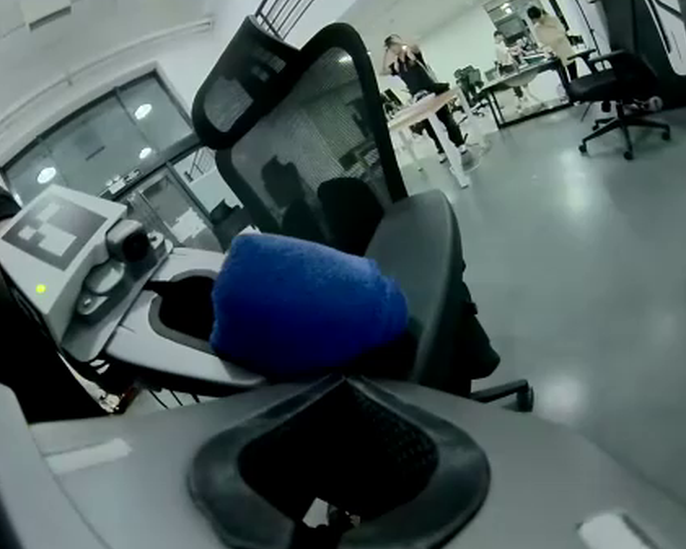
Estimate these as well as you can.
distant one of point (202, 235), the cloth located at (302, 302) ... point (202, 235)
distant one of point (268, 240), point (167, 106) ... point (167, 106)
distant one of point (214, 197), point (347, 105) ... point (214, 197)
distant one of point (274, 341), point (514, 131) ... point (514, 131)
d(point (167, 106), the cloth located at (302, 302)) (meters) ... 5.84
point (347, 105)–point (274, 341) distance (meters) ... 0.44
